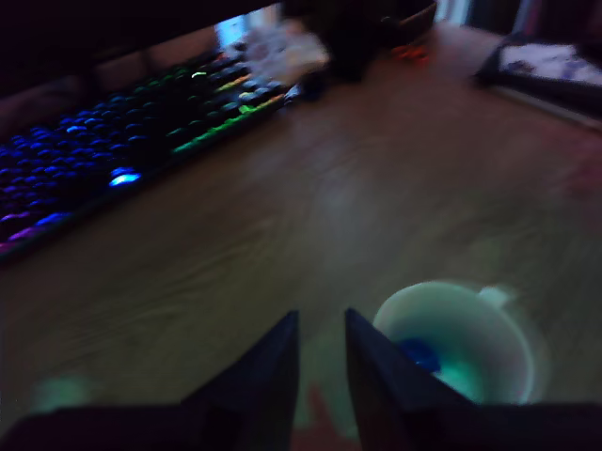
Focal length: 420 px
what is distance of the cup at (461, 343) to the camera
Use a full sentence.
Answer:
From the viewpoint of this photo, the cup at (461, 343) is 26.6 centimeters away.
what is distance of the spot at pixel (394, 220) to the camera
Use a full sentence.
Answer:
From the viewpoint of this photo, the spot at pixel (394, 220) is 39.5 centimeters away.
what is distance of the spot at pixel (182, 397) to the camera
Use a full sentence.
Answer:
From the viewpoint of this photo, the spot at pixel (182, 397) is 28.6 centimeters away.
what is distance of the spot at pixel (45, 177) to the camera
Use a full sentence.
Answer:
From the viewpoint of this photo, the spot at pixel (45, 177) is 38.6 centimeters away.
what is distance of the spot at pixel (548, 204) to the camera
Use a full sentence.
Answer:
From the viewpoint of this photo, the spot at pixel (548, 204) is 40.5 centimeters away.
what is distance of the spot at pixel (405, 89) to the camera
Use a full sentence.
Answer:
From the viewpoint of this photo, the spot at pixel (405, 89) is 55.4 centimeters away.
